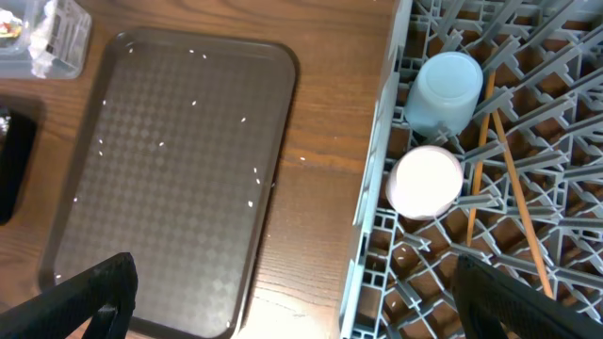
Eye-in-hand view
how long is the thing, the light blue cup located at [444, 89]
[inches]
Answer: 3.6 inches
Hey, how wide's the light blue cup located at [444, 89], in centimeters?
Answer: 6.1 centimeters
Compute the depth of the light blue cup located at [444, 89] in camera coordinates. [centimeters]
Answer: 28.2 centimeters
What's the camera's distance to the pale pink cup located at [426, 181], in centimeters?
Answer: 27.4 centimeters
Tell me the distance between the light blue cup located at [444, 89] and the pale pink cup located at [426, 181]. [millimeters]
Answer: 87 millimeters
